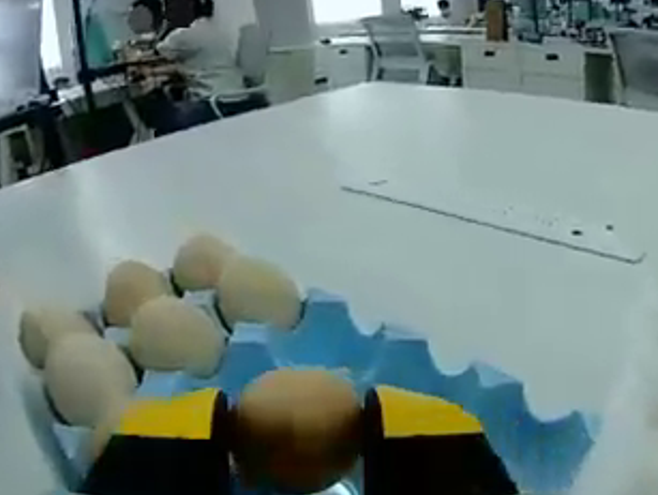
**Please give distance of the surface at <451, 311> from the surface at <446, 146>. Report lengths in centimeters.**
34.8 centimeters

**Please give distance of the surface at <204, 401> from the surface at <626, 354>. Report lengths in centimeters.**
21.3 centimeters

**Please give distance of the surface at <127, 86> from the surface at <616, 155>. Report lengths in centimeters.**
209.4 centimeters

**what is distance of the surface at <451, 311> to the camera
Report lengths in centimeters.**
26.0 centimeters

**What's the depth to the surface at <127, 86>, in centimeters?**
193.8 centimeters

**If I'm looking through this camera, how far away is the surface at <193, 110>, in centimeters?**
204.9 centimeters

